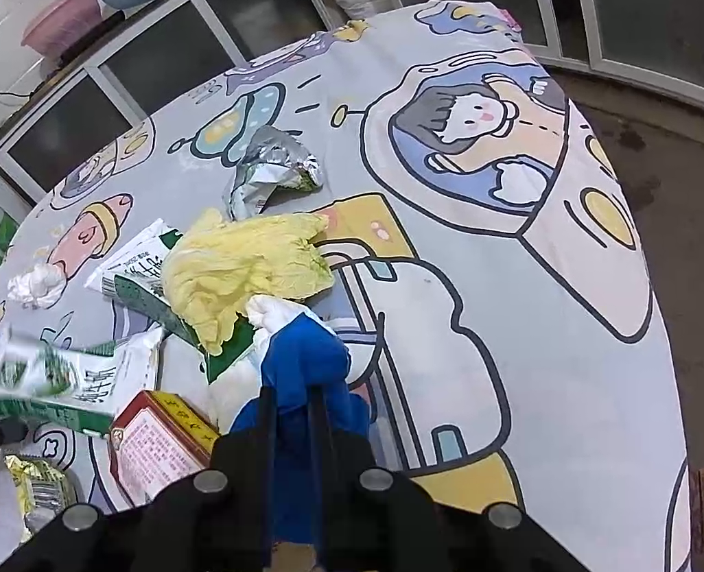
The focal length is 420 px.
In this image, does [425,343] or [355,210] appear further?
[355,210]

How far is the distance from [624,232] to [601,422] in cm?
12.6

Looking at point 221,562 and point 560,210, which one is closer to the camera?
point 221,562

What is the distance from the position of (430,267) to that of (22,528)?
33.0 cm

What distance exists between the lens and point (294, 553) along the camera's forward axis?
0.14 m

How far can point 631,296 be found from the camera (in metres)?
0.18

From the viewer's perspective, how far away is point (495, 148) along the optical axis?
0.853 feet

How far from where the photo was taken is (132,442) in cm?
17.2

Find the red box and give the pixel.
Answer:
(159, 449)

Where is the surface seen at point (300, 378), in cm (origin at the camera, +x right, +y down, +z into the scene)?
(-1.5, 2.8, 12.5)

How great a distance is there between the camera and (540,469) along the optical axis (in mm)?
142

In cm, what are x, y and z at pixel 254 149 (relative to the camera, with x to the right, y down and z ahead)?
(-6.8, -9.9, 28.8)

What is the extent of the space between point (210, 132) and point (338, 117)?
18.6 centimetres

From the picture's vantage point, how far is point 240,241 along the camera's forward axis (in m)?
0.22

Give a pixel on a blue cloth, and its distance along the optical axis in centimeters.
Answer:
(310, 353), 12.9 centimeters

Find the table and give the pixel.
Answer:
(530, 326)

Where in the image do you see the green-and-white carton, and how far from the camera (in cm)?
(49, 387), 22.8 cm

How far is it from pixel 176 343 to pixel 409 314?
156 mm

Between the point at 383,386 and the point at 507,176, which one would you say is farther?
the point at 507,176

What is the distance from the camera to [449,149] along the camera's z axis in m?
0.27

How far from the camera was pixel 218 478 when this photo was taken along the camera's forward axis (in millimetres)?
76
